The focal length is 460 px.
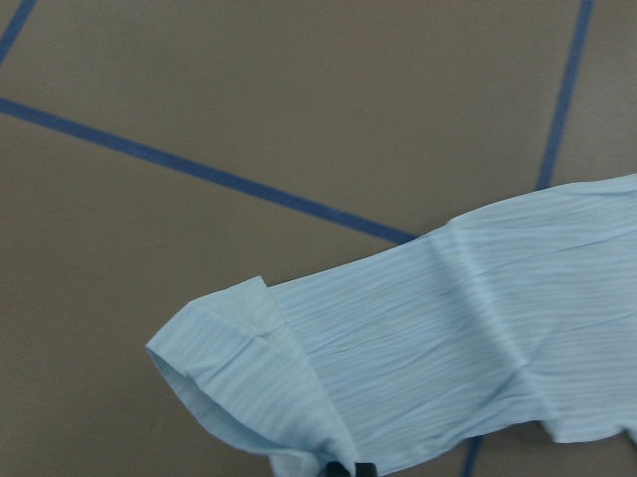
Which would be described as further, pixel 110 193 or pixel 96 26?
pixel 96 26

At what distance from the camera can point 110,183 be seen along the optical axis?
0.317 meters

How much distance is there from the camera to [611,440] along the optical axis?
0.301 metres

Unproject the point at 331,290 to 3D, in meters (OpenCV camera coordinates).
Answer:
(0.009, 0.033, 0.308)

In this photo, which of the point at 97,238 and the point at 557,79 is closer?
the point at 97,238

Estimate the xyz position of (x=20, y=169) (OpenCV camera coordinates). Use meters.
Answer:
(-0.204, -0.049, 0.315)

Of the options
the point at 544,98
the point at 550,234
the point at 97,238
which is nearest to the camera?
the point at 97,238

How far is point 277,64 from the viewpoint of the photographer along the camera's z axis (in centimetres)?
34.5

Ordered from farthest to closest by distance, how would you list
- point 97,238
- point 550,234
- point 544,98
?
point 544,98, point 550,234, point 97,238

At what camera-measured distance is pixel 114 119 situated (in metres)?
0.327

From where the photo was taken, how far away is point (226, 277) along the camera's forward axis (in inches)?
12.10

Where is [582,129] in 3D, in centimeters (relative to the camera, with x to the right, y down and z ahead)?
(20.1, -8.5, 35.2)

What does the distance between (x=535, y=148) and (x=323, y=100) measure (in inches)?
6.37

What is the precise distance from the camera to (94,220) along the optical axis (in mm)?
310

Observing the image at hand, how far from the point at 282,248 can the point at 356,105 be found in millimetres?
121

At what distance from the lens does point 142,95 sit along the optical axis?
333 mm

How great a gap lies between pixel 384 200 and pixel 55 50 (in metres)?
0.263

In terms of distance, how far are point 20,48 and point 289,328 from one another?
28.2cm

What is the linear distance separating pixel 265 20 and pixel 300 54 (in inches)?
1.52

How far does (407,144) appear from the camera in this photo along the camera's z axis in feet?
1.110

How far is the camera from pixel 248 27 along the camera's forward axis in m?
0.350

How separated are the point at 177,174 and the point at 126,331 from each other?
11.0 cm

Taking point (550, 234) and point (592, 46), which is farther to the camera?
point (592, 46)
